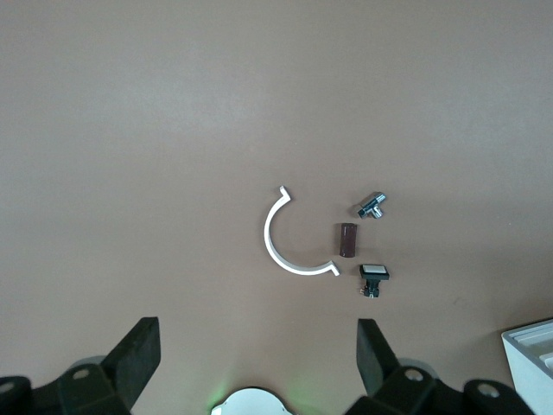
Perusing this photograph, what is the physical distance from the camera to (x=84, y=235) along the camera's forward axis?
2.220 ft

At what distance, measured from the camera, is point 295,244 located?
0.65 m

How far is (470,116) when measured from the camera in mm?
589

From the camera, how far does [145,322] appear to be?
143 millimetres

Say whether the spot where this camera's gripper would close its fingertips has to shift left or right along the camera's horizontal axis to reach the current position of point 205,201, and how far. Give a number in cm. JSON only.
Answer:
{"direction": "left", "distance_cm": 13.3}

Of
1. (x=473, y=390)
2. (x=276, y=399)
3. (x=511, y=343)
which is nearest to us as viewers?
(x=473, y=390)

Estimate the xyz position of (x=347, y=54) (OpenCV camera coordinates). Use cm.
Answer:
(11.9, -27.2, 58.1)

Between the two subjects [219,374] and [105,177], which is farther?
[219,374]

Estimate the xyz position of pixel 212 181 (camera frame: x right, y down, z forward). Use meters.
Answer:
(-0.128, -0.057, 0.639)

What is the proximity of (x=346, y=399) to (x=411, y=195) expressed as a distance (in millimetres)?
453

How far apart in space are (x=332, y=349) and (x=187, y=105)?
1.844ft

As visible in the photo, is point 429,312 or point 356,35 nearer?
point 356,35

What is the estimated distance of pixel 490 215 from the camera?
24.44 inches

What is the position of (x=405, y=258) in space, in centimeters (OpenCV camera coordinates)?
(24.4, 9.1, 64.6)

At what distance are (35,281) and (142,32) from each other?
1.811 ft

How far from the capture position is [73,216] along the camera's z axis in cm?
67.0

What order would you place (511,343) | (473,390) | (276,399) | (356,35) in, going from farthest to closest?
1. (276,399)
2. (511,343)
3. (356,35)
4. (473,390)

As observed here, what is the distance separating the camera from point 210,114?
0.61 metres

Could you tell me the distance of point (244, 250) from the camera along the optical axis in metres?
0.66

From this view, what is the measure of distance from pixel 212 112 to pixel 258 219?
8.49 inches

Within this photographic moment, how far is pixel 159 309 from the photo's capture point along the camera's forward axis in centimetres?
69.9

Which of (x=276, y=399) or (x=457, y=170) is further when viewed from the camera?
(x=276, y=399)

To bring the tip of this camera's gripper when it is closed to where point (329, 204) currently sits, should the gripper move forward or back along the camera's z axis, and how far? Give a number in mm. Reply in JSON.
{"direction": "forward", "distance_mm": 470}

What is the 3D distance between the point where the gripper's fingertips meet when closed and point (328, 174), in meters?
0.49

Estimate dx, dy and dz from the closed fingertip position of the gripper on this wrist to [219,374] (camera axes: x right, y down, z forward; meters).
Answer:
(-0.118, 0.292, 0.557)

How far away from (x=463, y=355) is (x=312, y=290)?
33.9 centimetres

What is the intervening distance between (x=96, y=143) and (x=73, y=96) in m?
0.09
